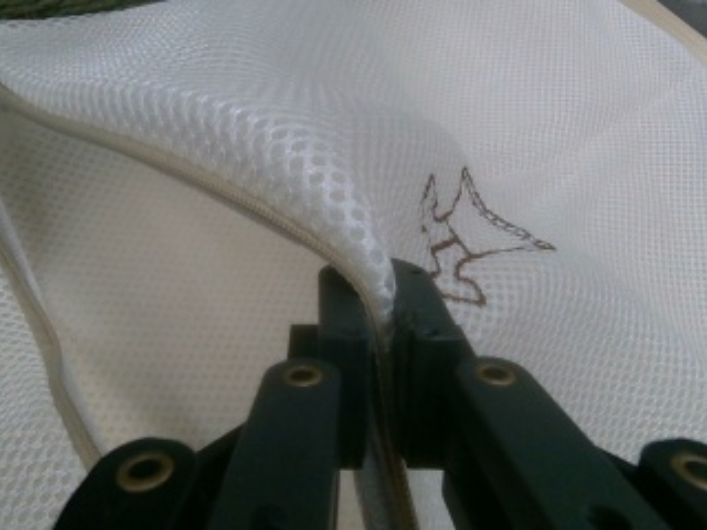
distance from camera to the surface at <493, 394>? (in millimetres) The surface at <493, 394> sits about 66 millimetres away.
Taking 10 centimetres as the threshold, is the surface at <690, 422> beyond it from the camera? Yes
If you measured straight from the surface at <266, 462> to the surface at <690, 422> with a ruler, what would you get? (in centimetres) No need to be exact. Just about 21 centimetres.
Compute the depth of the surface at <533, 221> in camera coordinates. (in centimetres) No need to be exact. I'd estimate 25 centimetres.
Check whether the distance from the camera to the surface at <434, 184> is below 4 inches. No
